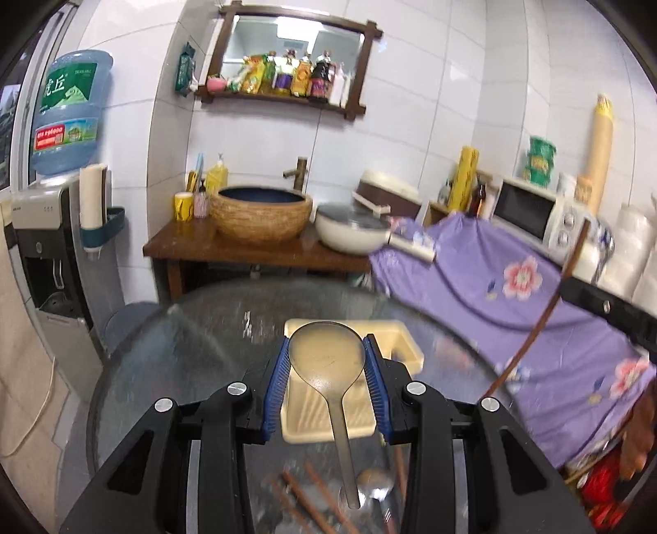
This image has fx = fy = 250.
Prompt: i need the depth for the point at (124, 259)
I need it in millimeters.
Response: It's about 713 mm away.

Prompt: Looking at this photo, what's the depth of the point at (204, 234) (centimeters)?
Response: Depth: 82.4 cm.

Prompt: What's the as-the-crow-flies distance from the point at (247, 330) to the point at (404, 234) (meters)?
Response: It's about 0.662 m.

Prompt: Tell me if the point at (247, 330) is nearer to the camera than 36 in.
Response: yes

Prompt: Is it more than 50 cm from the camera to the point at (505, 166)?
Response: yes

